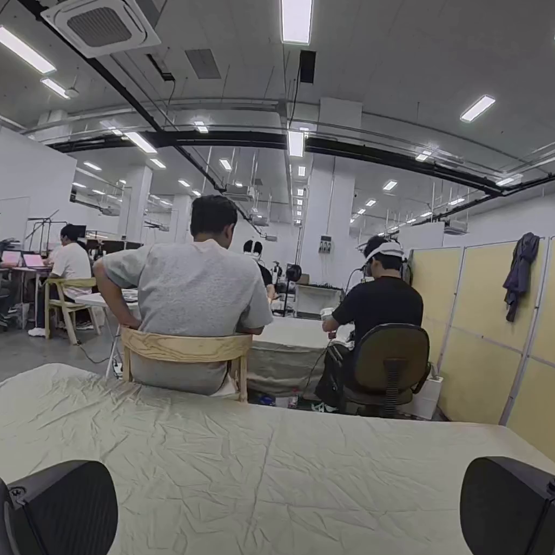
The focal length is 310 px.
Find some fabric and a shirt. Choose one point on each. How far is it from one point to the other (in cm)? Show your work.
Fabric: pixel (517, 281), depth ≈ 144.5 cm
Shirt: pixel (381, 301), depth ≈ 149.2 cm
Difference in the image plane ≈ 85.2 cm
Depth difference = 149.2 - 144.5 = 4.7 cm
Total distance = sqrt(difference in the image plane^2 + depth difference^2) = sqrt(85.2^2 + 4.7^2) = 85.3 cm
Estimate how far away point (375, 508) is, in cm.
58.7
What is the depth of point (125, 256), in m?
1.031
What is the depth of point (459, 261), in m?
2.298
